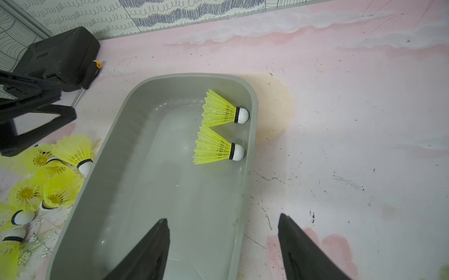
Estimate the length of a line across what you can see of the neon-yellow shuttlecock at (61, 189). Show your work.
Real size ≈ 5.9 cm
Opposite edges: (60, 175), (64, 206)
Size in the image = √((64 - 60)² + (206 - 175)²) = 31 px
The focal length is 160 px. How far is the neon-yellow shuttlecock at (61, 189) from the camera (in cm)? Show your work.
Depth = focal length × real size / size in the image = 160 × 5.9 / 31 = 30.5 cm
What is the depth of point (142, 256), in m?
0.066
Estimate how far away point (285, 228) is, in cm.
8.5
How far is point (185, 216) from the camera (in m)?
0.251
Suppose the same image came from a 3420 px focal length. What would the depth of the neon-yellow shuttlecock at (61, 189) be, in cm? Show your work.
Depth = focal length × real size / size in the image = 3420 × 5.9 / 31 = 650.9 cm
